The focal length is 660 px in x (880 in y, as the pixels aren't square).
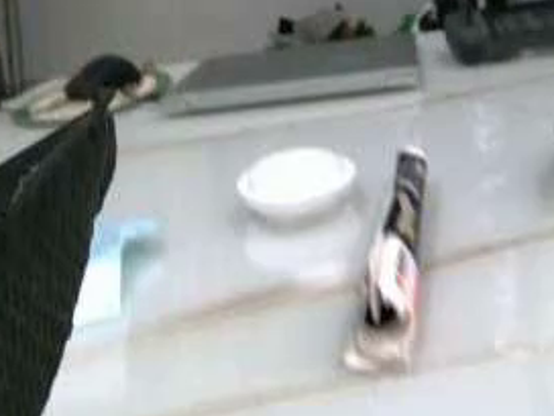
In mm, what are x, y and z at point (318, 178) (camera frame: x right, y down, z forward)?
(35, -19, 532)

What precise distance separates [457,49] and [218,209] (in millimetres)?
381

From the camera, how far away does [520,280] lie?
0.383 m

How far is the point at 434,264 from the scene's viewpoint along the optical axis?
0.414 meters

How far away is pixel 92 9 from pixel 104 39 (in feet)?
0.357

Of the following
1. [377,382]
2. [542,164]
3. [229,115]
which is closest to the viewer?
[377,382]

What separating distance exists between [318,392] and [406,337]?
0.053 m

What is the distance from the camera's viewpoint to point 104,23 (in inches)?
110.34

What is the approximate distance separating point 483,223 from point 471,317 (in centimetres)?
9.8

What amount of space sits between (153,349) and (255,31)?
2359 mm

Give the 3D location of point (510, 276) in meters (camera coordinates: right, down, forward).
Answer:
(0.140, 0.030, 0.388)

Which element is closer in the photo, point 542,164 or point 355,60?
point 542,164

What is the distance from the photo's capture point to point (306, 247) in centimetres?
45.9

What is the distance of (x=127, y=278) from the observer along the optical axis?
46.8cm

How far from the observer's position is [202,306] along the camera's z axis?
1.377 feet

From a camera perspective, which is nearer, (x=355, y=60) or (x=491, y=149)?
(x=491, y=149)

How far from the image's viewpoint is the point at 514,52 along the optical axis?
0.750m

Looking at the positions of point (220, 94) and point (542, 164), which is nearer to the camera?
point (542, 164)

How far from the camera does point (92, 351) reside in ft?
1.319

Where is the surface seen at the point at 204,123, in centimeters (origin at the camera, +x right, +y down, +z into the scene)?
(-7.8, -7.2, 73.9)

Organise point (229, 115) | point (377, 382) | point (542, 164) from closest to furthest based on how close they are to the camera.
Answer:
point (377, 382), point (542, 164), point (229, 115)

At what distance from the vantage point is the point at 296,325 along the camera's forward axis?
388mm
